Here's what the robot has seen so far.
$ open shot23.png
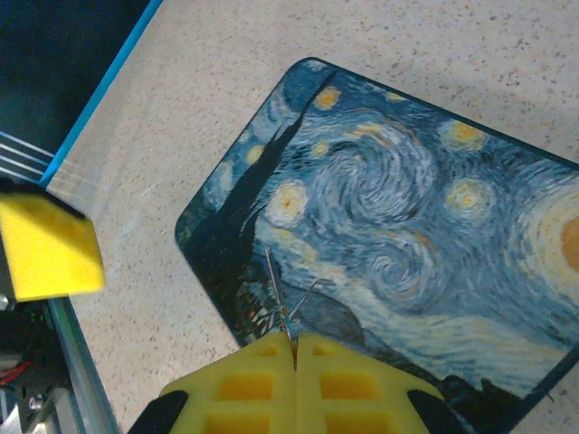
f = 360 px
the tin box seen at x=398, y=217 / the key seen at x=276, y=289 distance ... 6 cm
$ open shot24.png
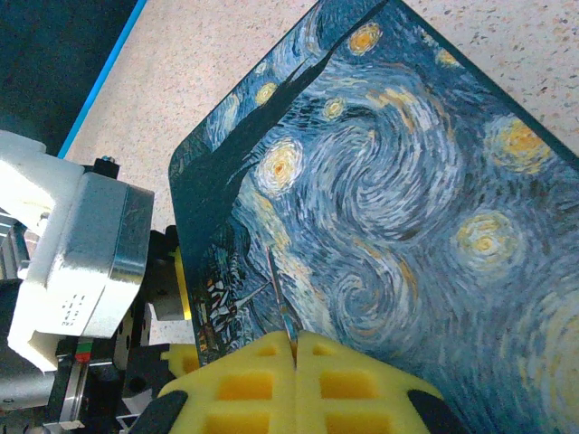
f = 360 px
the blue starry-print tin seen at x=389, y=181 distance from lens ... 10 cm
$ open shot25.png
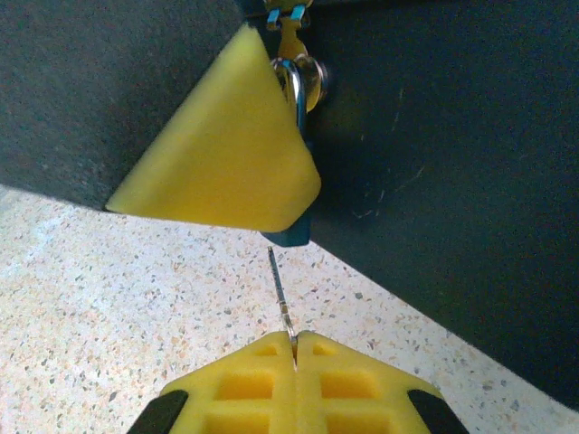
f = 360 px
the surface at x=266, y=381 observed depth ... 7 cm
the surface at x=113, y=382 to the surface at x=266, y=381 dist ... 16 cm
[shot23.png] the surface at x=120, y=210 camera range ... 40 cm
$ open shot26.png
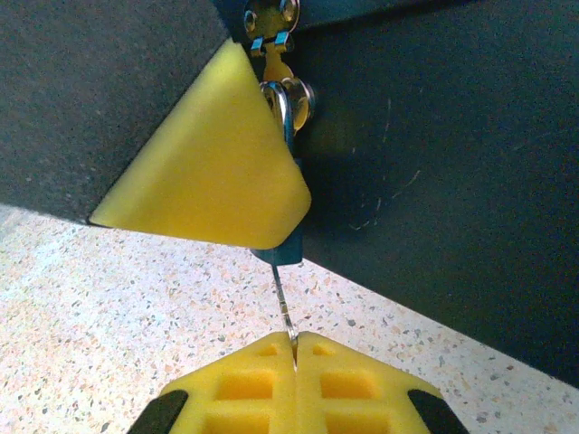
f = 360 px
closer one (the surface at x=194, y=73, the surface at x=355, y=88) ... the surface at x=194, y=73
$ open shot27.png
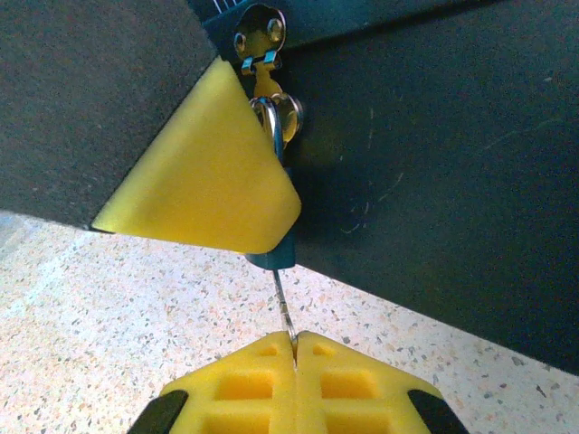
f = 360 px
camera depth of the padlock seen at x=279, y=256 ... 8 cm
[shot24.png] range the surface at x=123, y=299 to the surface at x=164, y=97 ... 33 cm
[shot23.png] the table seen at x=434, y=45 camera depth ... 24 cm
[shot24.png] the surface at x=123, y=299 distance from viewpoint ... 12 cm
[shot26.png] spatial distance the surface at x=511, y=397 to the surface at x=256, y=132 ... 14 cm
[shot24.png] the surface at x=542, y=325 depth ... 7 cm
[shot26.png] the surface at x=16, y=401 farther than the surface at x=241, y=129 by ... 15 cm
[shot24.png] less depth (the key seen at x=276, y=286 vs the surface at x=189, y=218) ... the key seen at x=276, y=286
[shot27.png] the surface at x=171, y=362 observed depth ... 20 cm
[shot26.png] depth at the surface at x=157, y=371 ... 19 cm
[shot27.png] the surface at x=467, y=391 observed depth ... 14 cm
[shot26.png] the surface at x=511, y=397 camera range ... 13 cm
